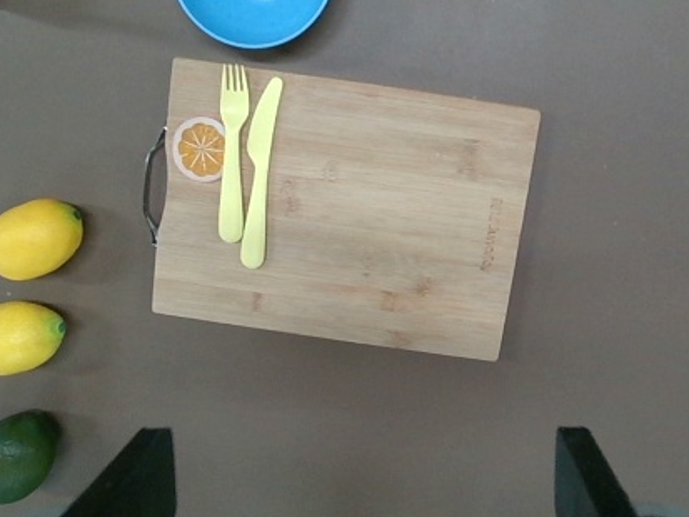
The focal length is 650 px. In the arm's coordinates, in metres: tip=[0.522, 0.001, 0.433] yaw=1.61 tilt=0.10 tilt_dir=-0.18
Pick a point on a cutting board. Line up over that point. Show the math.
Cutting board: pixel (399, 185)
Where the gripper would land: (406, 180)
Error right in the picture ≈ -0.006 m
Error up in the picture ≈ -0.005 m
Picture right, in the arm's axes = (cos(yaw), sin(yaw)) = (cos(1.61), sin(1.61)) = (-0.039, 0.999)
Picture up, in the arm's axes = (-sin(yaw), cos(yaw)) = (-0.999, -0.039)
Move = error right × picture right + error up × picture up = -0.006 × (-0.039, 0.999) + (-0.005) × (-0.999, -0.039) = (0.005, -0.006) m
New position = tip + move = (0.522, 0.001) + (0.005, -0.006) = (0.527, -0.005) m
Distance to move = √(0.005² + (-0.006)²) = 0.008 m
Lined up already (within 0.02 m)? 0.008 < 0.02, so yes
